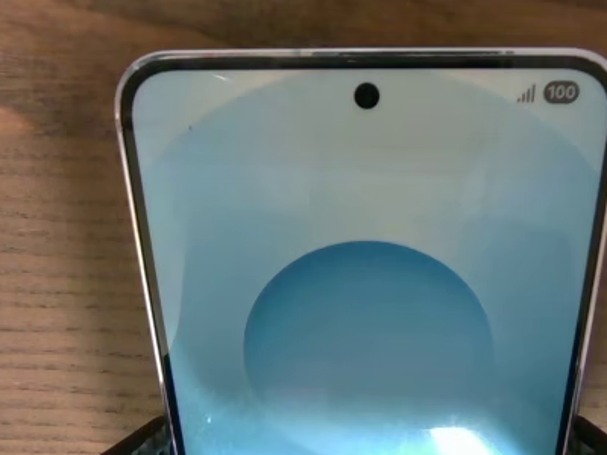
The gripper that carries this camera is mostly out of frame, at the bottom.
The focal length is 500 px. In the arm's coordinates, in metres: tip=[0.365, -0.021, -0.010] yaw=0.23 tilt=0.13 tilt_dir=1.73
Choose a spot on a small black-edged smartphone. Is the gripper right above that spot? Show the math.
Small black-edged smartphone: pixel (366, 228)
Spot straight below the gripper: (356, 447)
Error right in the picture: about 0.000 m
Error up in the picture: about 0.045 m
Picture right, in the arm's axes = (cos(yaw), sin(yaw)) = (cos(0.23), sin(0.23)) = (0.974, 0.228)
Picture up, in the arm's axes = (-sin(yaw), cos(yaw)) = (-0.228, 0.974)
Move = error right * picture right + error up * picture up = 0.000 * (0.974, 0.228) + 0.045 * (-0.228, 0.974) = (-0.010, 0.044) m
Target = tip + move = (0.365, -0.021) + (-0.010, 0.044) = (0.355, 0.023) m
Length of the move = sqrt((-0.010)^2 + 0.044^2) = 0.045 m
Lined up (within 0.02 m)? 0.045 >= 0.02, so no
